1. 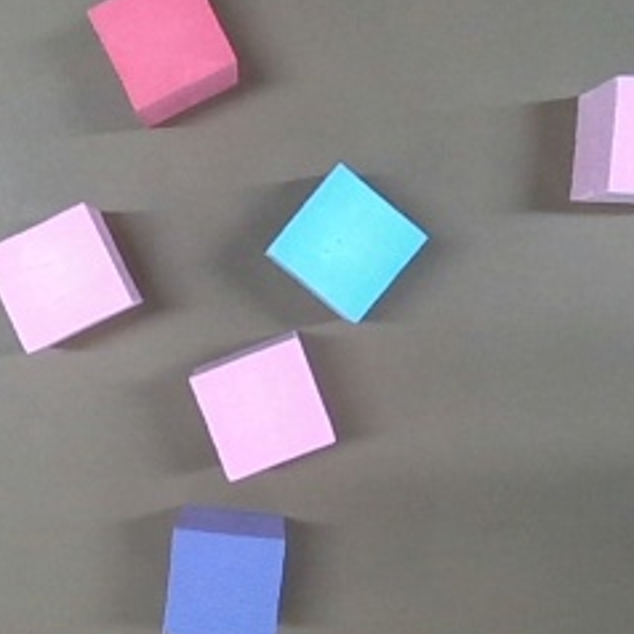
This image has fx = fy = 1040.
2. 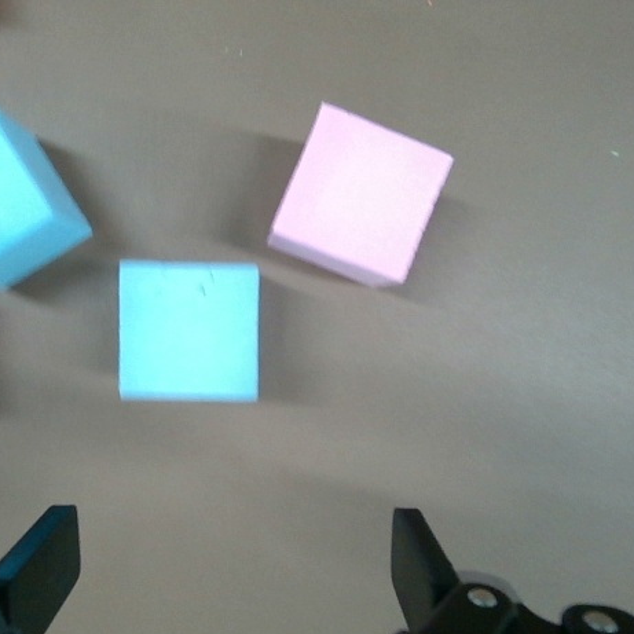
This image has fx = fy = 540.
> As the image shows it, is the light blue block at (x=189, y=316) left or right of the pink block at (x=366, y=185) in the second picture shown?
left
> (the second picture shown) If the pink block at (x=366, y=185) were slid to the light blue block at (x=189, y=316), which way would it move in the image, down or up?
down
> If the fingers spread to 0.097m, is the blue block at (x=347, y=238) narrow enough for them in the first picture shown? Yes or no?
yes
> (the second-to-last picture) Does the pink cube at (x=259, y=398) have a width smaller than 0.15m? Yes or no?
yes
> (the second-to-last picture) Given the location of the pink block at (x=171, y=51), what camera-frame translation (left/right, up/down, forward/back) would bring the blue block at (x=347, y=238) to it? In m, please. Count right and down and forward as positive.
-0.092, -0.097, -0.002
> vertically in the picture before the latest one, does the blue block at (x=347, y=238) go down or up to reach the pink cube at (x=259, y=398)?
down
